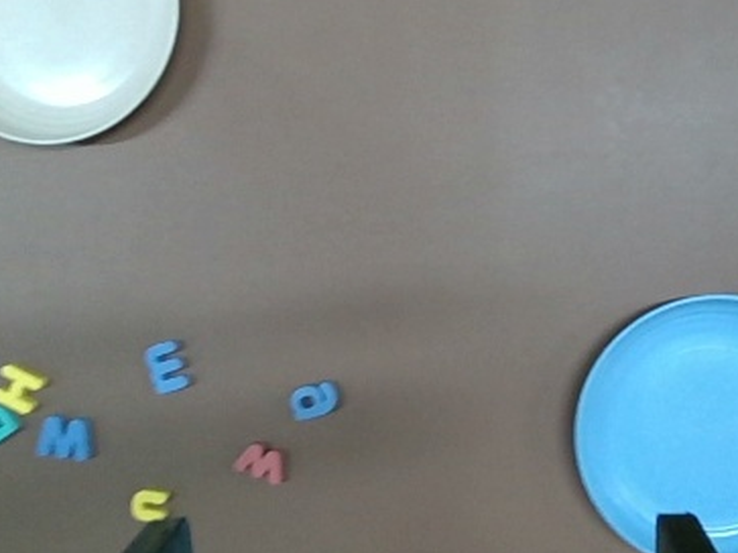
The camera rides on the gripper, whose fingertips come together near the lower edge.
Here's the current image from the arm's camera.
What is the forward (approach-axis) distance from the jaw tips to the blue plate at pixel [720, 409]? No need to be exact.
39 cm

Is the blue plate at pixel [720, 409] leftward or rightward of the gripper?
right

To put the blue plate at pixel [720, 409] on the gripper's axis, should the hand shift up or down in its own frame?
down

